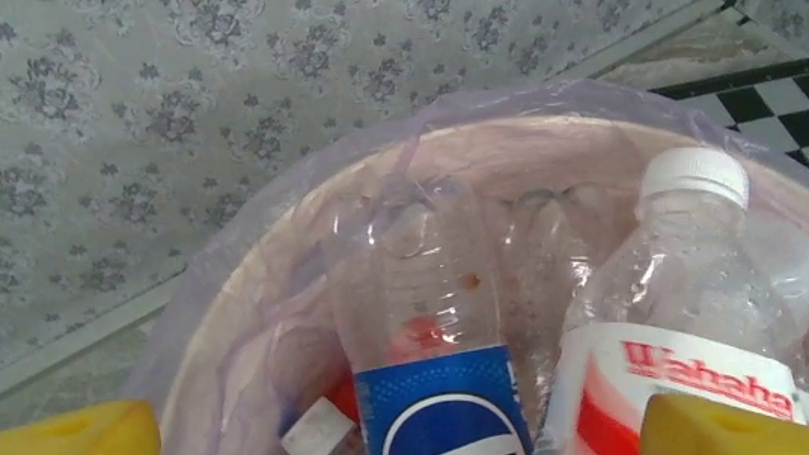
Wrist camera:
Q: As viewed from the wrist camera, by how much is the bag at (502, 106) above or below the gripper's line, in mm?
A: In end-effector coordinates, the vertical delta from the gripper's pointing axis to the bag at (502, 106) is 10 mm up.
Q: Looking down from my wrist, is the blue-label bottle at (436, 344) off to my left? (yes/no)
A: No.
Q: to reach the bag at (502, 106) do the jaws go right? (yes/no)
A: Yes.
Q: Left or right: which way must the jaws travel to line up with the white-capped red-label bottle at (683, 344)?
A: With respect to the fingers, the white-capped red-label bottle at (683, 344) is located on the right.
Q: Depth estimate for the white-capped red-label bottle at (683, 344), please. Report lengths in mm.
A: Seen from the camera, the white-capped red-label bottle at (683, 344) lies at a depth of 159 mm.
